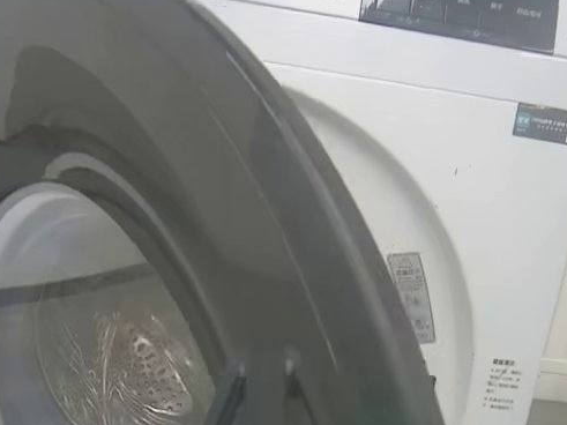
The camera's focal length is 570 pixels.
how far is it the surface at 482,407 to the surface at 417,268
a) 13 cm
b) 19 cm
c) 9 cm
a

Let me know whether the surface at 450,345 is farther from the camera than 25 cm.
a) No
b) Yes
b

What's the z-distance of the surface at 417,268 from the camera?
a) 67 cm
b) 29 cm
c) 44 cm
c

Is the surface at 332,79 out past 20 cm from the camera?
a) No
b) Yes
b

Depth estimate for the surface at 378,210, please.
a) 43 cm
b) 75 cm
a

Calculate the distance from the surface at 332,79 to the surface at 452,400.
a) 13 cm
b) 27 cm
b

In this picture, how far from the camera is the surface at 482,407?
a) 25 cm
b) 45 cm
b

